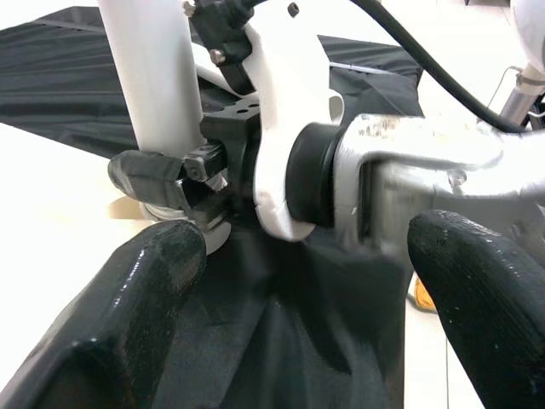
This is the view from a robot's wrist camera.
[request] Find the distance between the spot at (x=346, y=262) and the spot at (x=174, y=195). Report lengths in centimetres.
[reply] About 10.2 centimetres.
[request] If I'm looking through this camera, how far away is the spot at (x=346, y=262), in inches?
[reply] It's about 7.7 inches away.
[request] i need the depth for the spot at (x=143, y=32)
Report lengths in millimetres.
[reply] Looks like 152 millimetres.
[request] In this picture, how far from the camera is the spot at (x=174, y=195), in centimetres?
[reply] 15.9 centimetres.
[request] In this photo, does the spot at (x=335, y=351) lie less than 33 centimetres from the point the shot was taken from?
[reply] Yes
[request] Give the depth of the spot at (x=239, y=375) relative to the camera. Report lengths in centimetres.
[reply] The spot at (x=239, y=375) sits about 15.0 centimetres away.
